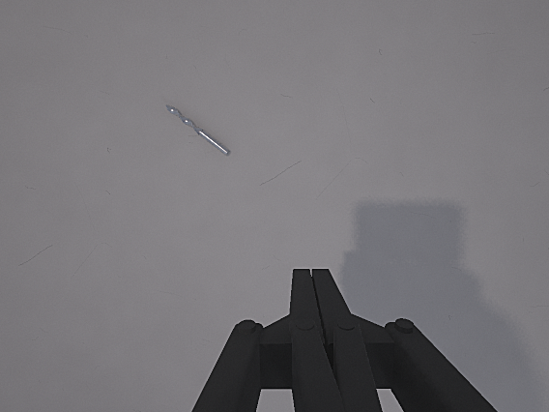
> I'd like to know the distance between the spot at column 180, row 229 and the spot at column 262, row 139. In millimeters, please. Digits only.
107
> Is the camera more than 400 millimeters away from the spot at column 14, row 102?
no
> How far into the scene is the spot at column 378, row 113, counting from the camera? In millimeters, please. Digits only.
244
> Range to the spot at column 79, row 148? In millimeters, please. Digits only.
262
> How far back from the lens is the spot at column 74, row 10? In millimeters, please. Digits only.
243
> what is distance of the spot at column 180, row 229 to the camera
In millimeters, please. Digits only.
270
> What's the depth to the spot at column 308, row 227? In millimeters, please. Digits only.
263
